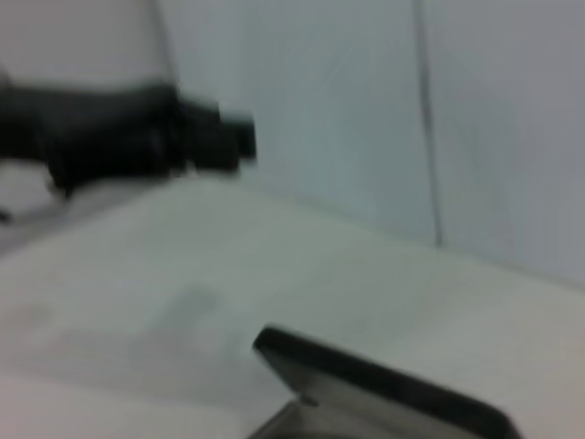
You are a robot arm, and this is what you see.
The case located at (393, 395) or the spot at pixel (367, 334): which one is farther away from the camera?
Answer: The spot at pixel (367, 334)
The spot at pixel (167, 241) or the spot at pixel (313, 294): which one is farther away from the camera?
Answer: The spot at pixel (167, 241)
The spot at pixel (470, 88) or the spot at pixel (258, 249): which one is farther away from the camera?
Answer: The spot at pixel (258, 249)
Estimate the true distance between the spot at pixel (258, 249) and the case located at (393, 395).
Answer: About 338 millimeters
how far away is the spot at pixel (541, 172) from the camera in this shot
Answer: About 519 millimeters
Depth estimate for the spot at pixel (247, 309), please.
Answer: About 597 millimeters
